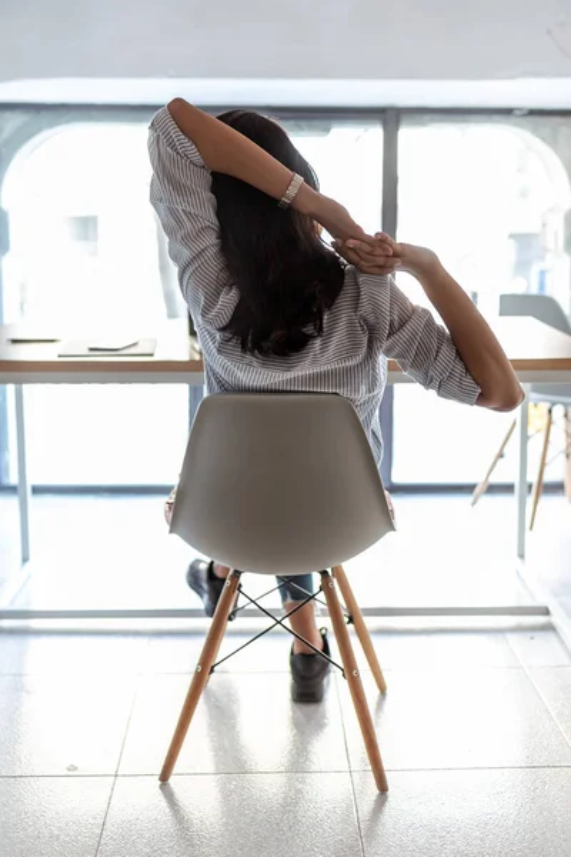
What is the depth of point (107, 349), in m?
2.14
